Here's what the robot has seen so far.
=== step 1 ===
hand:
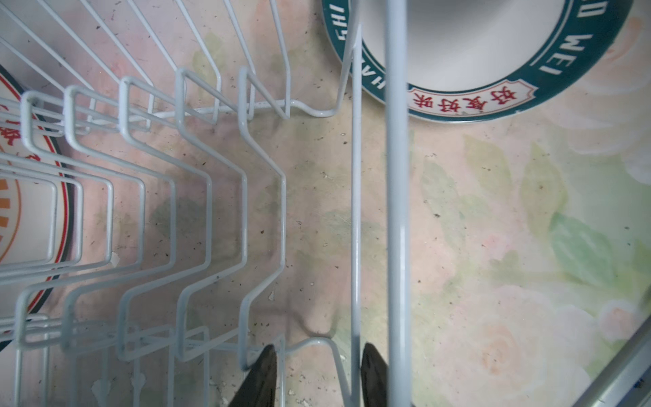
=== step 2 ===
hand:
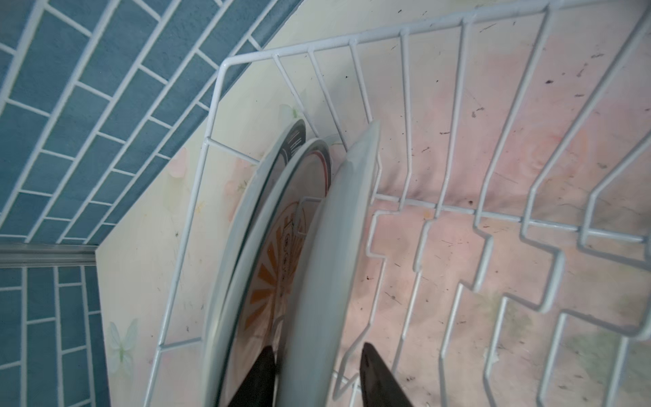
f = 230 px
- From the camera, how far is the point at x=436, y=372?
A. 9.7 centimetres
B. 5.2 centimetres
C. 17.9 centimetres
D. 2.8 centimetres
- C.
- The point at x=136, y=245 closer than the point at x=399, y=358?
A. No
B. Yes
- A.
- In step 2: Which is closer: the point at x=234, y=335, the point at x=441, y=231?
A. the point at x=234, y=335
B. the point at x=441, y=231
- A.
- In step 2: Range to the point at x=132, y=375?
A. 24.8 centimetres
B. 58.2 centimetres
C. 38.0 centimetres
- C.
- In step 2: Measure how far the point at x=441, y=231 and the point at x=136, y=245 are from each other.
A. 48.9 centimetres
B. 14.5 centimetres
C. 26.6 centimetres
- A.
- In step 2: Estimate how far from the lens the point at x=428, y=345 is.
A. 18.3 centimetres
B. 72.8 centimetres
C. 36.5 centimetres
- A.
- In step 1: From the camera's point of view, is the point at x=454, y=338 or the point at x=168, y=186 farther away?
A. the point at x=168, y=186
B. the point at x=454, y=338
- A.
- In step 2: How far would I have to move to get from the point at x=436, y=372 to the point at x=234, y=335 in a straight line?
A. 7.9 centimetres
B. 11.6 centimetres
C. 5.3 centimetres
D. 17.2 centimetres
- D.
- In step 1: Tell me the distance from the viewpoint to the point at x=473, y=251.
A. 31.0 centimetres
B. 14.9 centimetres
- B.
